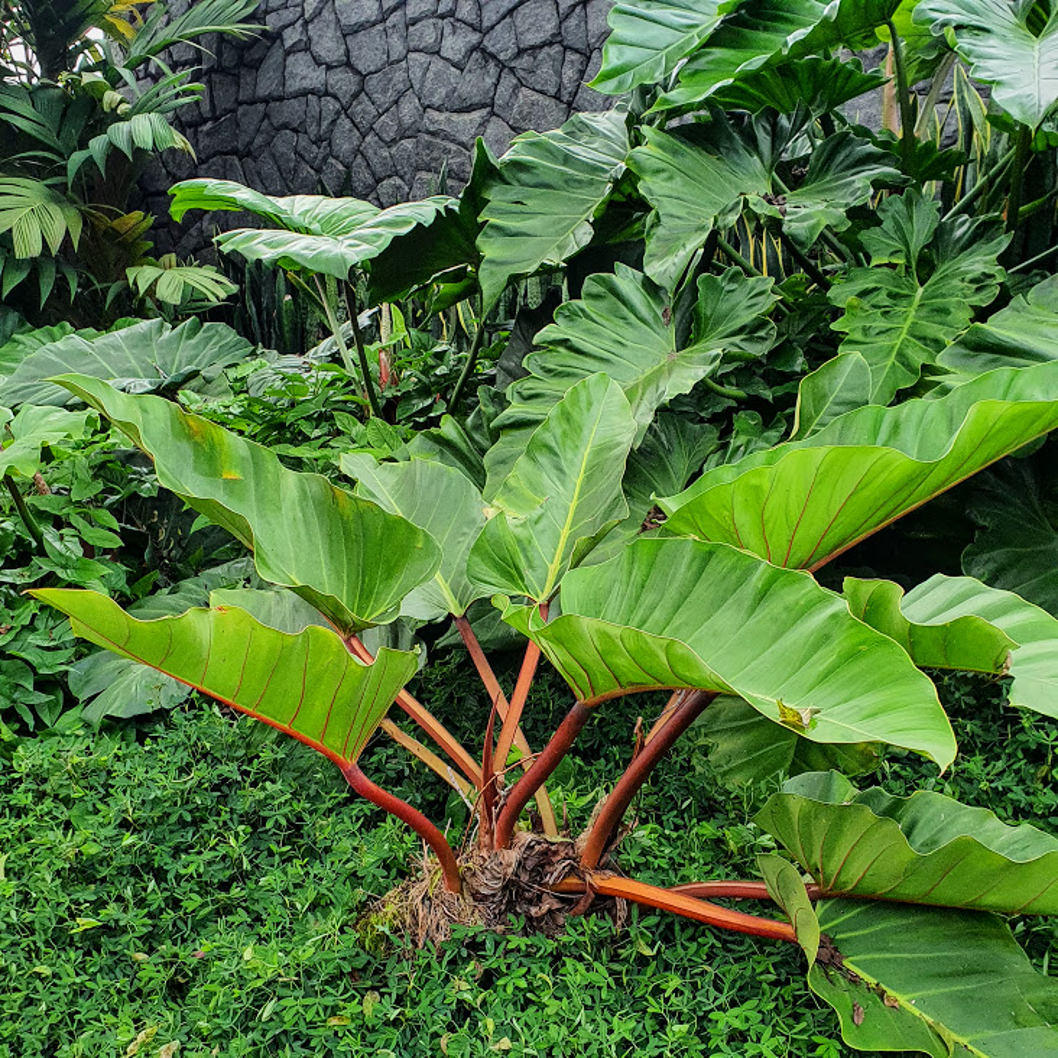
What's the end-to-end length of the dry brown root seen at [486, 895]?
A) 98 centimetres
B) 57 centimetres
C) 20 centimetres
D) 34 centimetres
D) 34 centimetres
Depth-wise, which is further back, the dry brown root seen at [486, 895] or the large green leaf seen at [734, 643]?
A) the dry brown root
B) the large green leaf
A) the dry brown root
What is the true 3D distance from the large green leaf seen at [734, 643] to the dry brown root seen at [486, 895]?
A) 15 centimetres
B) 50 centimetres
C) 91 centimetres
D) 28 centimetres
B) 50 centimetres
